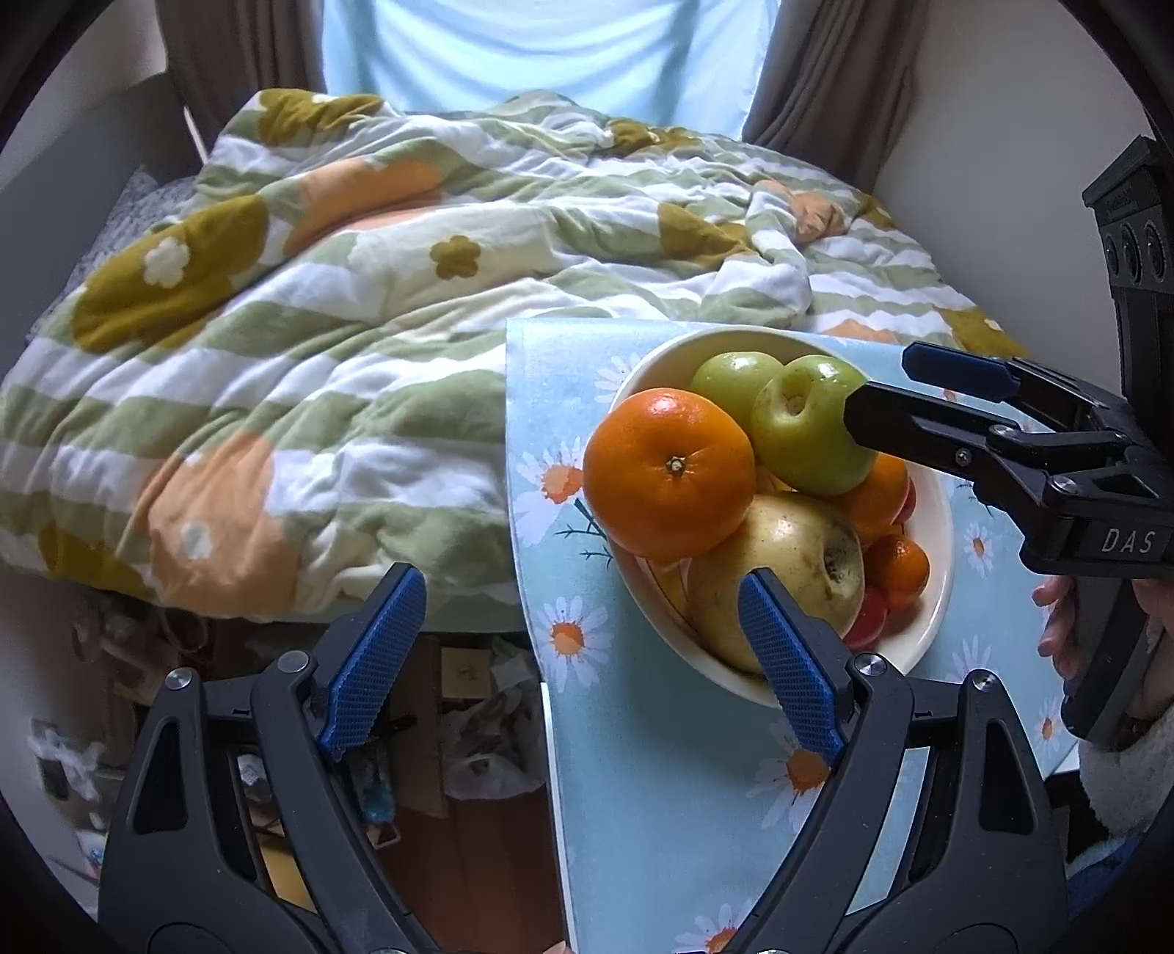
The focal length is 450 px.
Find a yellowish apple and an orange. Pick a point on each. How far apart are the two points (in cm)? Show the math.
Yellowish apple: pixel (792, 534), depth ≈ 13.8 cm
Orange: pixel (670, 478), depth ≈ 13.2 cm
Gap in the image plane ≈ 4.9 cm
Depth gap = 13.8 - 13.2 = 0.6 cm
Distance = √(gap in the image plane² + depth gap²) = √(4.9² + 0.6²) = 4.9 cm
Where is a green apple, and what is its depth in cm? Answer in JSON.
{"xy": [800, 439], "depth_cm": 14.8}
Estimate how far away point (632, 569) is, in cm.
16.0
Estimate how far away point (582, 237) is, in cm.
59.0
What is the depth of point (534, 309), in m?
0.521
